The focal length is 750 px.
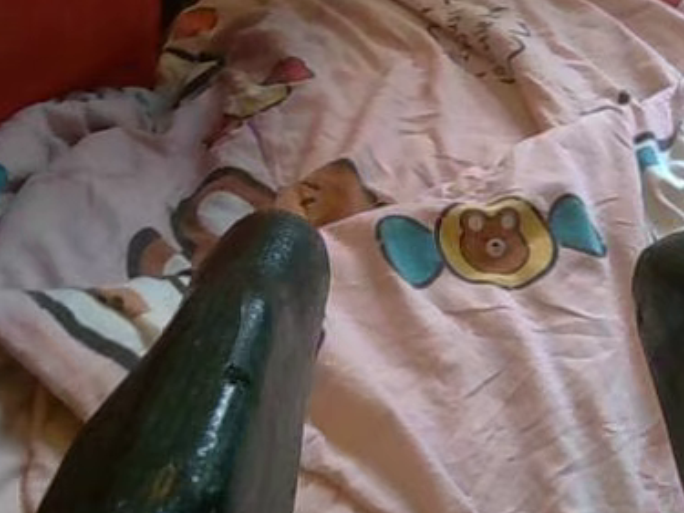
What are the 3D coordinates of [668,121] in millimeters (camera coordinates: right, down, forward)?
(271, -112, 580)

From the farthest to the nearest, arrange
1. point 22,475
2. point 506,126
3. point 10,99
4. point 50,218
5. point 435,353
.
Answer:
point 506,126 > point 10,99 > point 50,218 > point 435,353 > point 22,475

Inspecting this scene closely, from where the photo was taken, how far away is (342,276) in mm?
445

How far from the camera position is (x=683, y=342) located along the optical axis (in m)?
0.086

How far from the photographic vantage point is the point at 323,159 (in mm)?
564

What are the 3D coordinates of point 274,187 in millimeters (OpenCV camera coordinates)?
(-50, -52, 557)

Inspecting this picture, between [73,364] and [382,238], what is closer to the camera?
[73,364]

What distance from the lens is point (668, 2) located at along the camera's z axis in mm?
778

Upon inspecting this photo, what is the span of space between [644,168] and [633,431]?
0.728 ft

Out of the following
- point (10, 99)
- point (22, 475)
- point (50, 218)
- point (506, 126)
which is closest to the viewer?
point (22, 475)

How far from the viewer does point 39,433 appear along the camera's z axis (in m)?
0.333

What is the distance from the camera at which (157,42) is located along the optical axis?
747 millimetres

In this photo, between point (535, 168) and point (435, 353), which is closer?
point (435, 353)

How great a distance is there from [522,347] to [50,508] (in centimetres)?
38.6

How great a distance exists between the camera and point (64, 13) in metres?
0.540

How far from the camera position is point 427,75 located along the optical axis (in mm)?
661

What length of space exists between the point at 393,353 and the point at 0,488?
0.194 metres

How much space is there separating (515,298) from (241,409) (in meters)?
0.399

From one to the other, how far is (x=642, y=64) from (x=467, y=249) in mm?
359

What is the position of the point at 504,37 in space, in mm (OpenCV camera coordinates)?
(154, -209, 678)

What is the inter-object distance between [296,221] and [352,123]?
0.505 meters

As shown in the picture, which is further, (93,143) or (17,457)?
(93,143)

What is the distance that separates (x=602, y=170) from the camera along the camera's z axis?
1.708 ft
